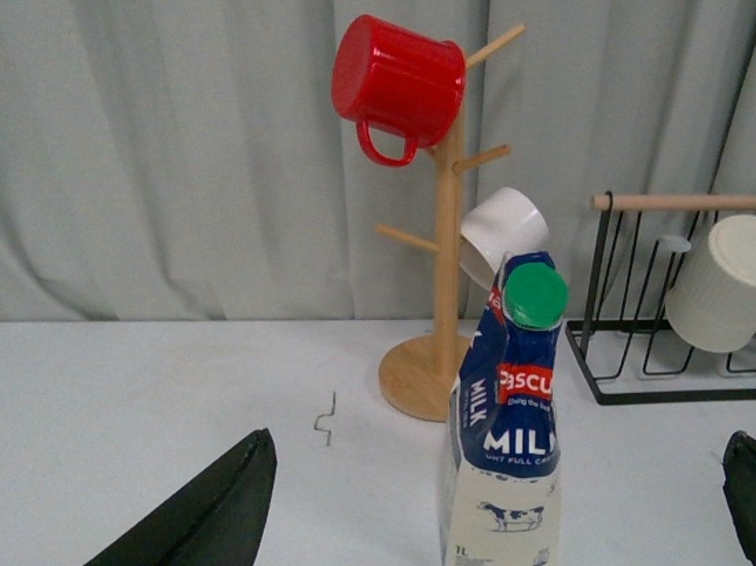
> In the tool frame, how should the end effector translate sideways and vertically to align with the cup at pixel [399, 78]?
It's 0.034 m left and 0.029 m up.
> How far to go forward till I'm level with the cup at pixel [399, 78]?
Estimated 0.300 m.
